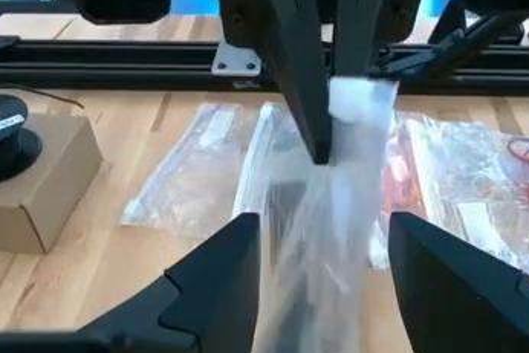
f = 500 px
How far in front of the end effector tip, along its axis, is the small cardboard box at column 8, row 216? Report lengths in m. Digits only. 0.205
Which way should the end effector shift to line up with the small cardboard box, left or right? left
